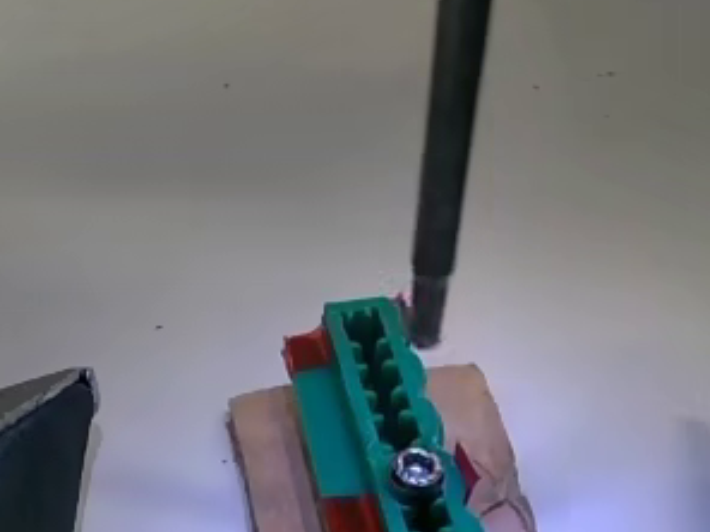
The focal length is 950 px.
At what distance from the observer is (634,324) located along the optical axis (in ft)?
0.40

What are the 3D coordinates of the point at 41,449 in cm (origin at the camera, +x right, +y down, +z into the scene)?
(-3.0, 1.8, 8.9)

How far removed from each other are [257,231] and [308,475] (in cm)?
4.6

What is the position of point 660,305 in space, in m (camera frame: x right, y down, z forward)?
(0.040, 0.005, 0.123)

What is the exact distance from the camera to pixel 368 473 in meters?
0.09

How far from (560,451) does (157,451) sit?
0.05 m

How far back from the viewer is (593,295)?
4.91 inches

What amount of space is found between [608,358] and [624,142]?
4.8cm

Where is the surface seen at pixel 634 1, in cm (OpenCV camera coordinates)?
(5.4, -5.1, 18.7)

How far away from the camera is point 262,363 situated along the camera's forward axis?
0.387 feet

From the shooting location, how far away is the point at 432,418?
3.65 inches

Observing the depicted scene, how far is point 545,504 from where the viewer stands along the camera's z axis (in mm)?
101

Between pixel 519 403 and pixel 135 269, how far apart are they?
5.5 cm

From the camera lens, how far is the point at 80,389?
101mm

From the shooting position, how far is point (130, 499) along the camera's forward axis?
10.3 centimetres

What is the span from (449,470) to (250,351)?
38 millimetres

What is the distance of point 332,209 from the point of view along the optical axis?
138 millimetres
